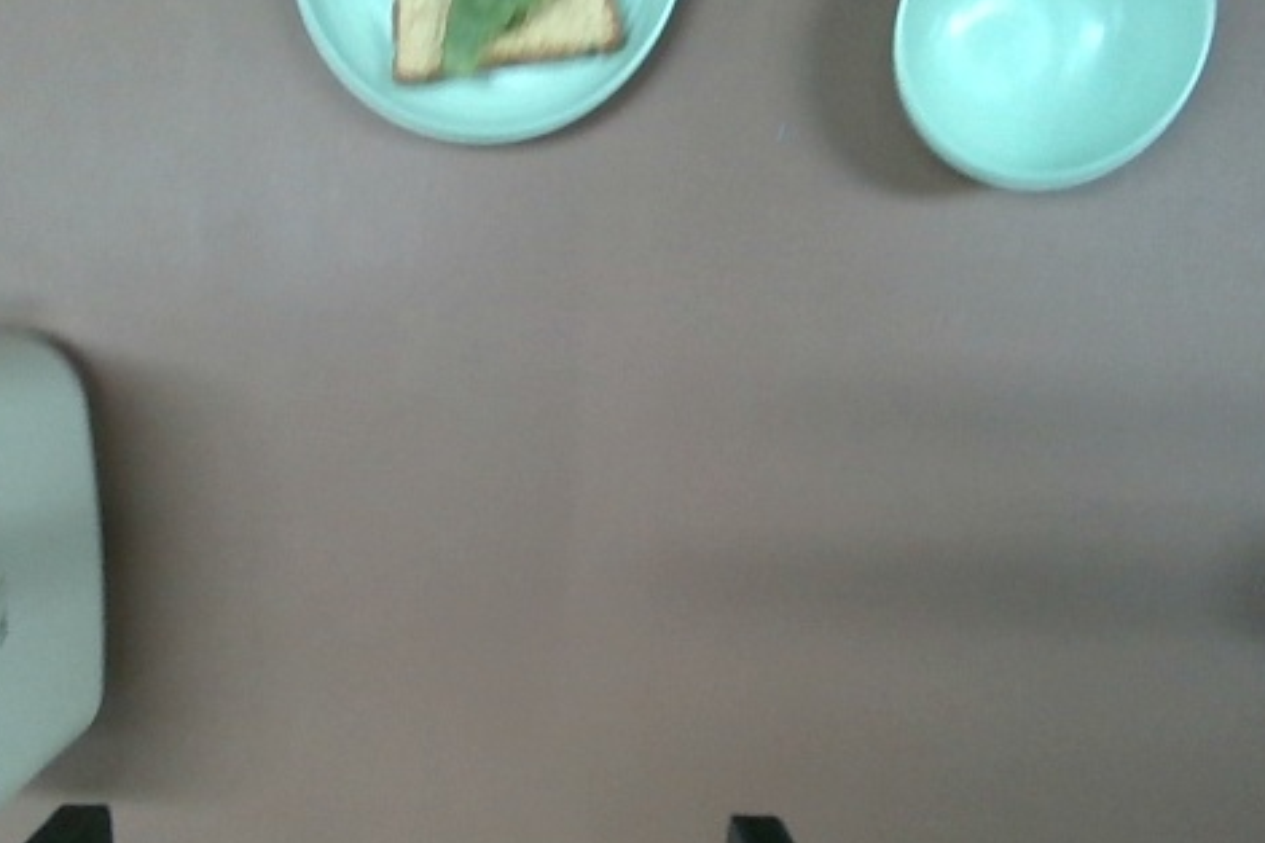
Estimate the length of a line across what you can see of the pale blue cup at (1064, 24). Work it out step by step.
Real size ~ 13.2 cm
Endpoints: (898, 24), (1212, 24)
Apparent size = 1212 - 898 = 314 px
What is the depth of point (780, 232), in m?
0.541
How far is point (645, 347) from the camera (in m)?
0.560
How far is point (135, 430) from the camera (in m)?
0.600
